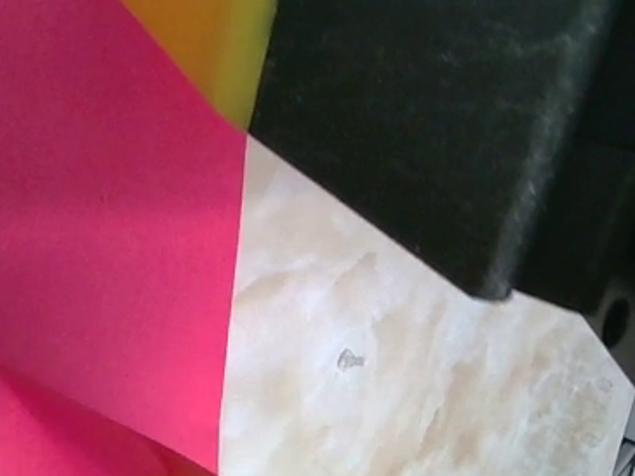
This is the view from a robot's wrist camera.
If I'm looking through this camera, how far away is the spot at pixel (204, 419)? No need to be exact.
Answer: approximately 146 millimeters
For the spot at pixel (159, 323) and the spot at pixel (585, 285), which is farther from the camera?
Answer: the spot at pixel (159, 323)
Taking the spot at pixel (73, 14) as the reference, how far behind it is the spot at pixel (206, 384) in depth? No need to be exact.
Answer: approximately 42 millimeters
How far is the spot at pixel (159, 323) to the spot at pixel (585, 285)? No need to be exact.
Answer: approximately 86 millimeters
